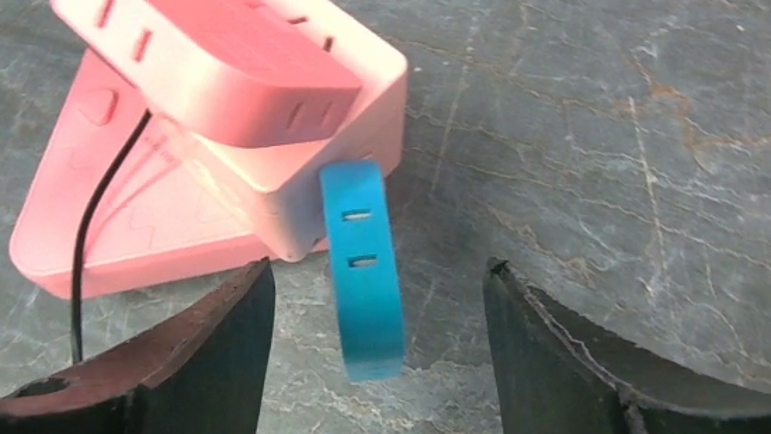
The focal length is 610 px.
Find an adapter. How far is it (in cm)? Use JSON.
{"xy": [361, 273], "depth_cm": 15.1}
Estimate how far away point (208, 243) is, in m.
0.214
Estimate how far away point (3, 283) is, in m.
0.263
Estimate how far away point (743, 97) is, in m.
0.248
